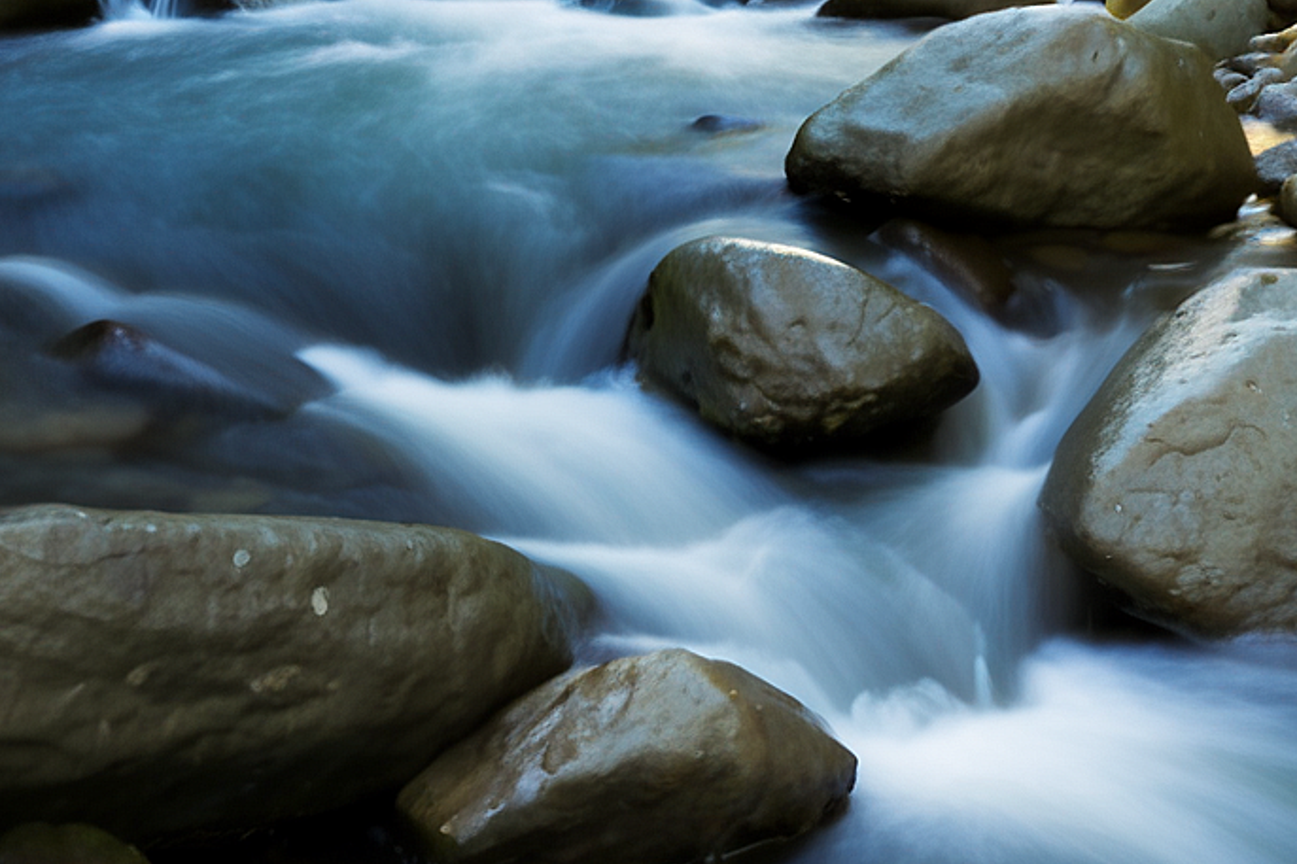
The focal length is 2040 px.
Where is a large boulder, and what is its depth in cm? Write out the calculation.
Pixel: (1035, 127)
Edge pixels: (804, 127), (1243, 131)
Apparent span = sqrt((1243 - 804)^2 + (131 - 127)^2) = 439 px
Actual span ≈ 73.5 cm
Depth = focal length * actual span / apparent span = 2040 * 73.5 / 439 = 341.5 cm
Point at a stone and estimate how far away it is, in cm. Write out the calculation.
Pixel: (628, 776)
Edge pixels: (397, 810), (836, 742)
Apparent span = sqrt((836 - 397)^2 + (810 - 742)^2) = 444 px
Actual span ≈ 52.7 cm
Depth = focal length * actual span / apparent span = 2040 * 52.7 / 444 = 242.1 cm
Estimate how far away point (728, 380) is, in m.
3.02
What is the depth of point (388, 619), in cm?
247.0
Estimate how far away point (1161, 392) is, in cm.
282.0
